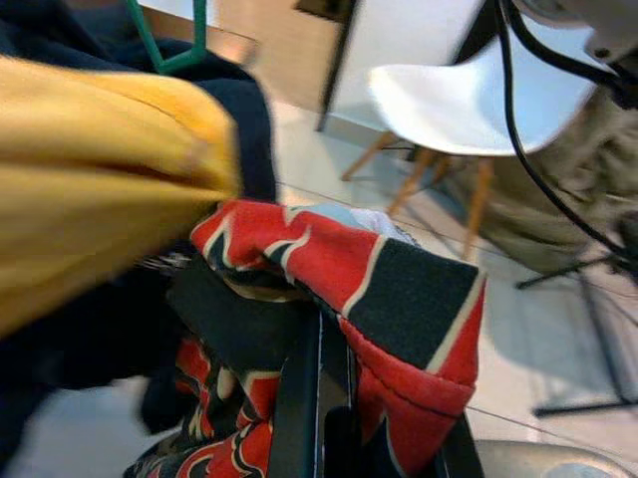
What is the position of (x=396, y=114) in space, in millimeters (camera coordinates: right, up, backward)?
(179, 298, -973)

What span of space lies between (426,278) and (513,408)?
3.455 ft

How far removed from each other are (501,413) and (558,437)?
0.129m

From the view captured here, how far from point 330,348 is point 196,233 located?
51 mm

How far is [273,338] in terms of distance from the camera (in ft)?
0.326

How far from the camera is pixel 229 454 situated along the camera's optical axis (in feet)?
0.338

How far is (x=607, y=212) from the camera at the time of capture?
100.5 centimetres

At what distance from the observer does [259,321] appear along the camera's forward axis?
102mm

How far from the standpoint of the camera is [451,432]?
2.50 inches

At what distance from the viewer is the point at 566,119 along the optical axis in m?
0.800

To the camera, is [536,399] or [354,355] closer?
[354,355]

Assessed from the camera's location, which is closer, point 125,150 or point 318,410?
point 318,410

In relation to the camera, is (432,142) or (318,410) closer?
(318,410)

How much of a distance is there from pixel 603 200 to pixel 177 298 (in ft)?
3.852

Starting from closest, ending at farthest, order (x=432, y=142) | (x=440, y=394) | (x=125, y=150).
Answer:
(x=440, y=394) → (x=125, y=150) → (x=432, y=142)

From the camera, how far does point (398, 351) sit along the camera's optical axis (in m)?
0.061

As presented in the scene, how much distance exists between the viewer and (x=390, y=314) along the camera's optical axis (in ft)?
0.214

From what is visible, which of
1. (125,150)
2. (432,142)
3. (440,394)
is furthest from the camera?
(432,142)

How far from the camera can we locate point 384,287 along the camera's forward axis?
6.8 cm

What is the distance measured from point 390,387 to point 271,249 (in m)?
0.039

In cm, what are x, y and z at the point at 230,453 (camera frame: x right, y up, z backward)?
(-2.3, -5.6, -10.3)

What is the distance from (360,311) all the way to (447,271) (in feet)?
0.051

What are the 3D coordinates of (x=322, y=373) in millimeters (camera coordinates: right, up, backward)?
(0, -23, -68)
